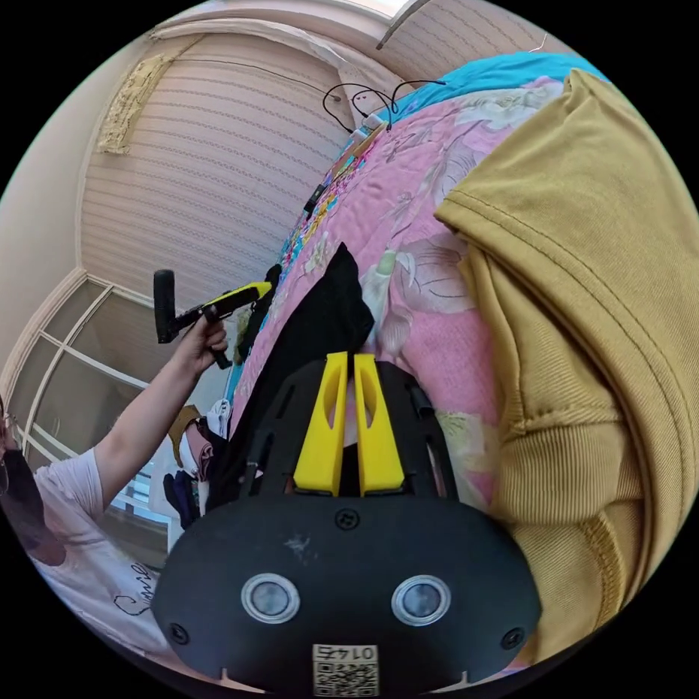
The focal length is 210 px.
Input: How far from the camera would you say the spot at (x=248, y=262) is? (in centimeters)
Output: 172.7 centimeters
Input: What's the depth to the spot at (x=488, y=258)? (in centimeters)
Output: 7.4 centimeters
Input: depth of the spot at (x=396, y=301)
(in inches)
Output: 5.8 inches
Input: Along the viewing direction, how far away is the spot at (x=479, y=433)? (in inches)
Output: 2.8 inches
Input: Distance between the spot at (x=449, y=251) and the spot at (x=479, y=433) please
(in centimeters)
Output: 10.7 centimeters
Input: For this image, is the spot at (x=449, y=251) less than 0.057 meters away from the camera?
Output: no
